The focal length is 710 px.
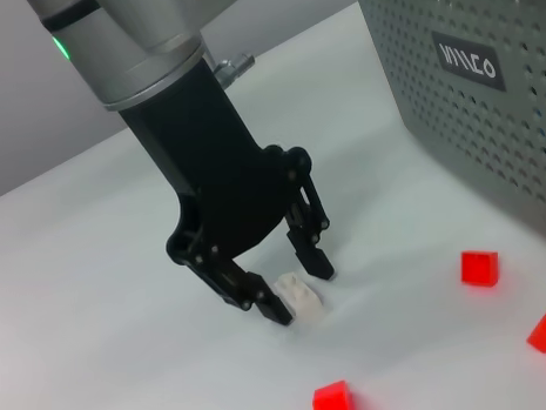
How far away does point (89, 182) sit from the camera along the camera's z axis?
661 mm

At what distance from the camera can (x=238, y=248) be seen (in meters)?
0.340

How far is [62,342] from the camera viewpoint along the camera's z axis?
47.4 cm

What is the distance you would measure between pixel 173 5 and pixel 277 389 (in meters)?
0.198

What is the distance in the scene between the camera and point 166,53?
277 millimetres

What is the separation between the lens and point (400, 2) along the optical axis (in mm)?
367

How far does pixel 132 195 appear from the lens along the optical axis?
0.606 metres

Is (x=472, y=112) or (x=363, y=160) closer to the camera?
(x=472, y=112)

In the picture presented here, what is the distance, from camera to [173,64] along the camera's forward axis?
281mm

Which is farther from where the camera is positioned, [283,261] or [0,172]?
[0,172]

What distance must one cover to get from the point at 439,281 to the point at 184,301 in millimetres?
166

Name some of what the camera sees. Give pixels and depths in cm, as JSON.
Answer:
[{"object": "small white block", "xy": [300, 295], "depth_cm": 41.2}]

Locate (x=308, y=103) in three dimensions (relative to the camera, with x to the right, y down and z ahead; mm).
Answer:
(30, -86, 606)

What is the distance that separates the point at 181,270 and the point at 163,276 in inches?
0.53

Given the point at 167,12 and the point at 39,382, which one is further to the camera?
the point at 39,382

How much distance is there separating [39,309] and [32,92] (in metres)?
0.332

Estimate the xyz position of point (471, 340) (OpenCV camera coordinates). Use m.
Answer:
(0.094, 0.064, 0.337)

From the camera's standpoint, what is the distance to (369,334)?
36.6 centimetres
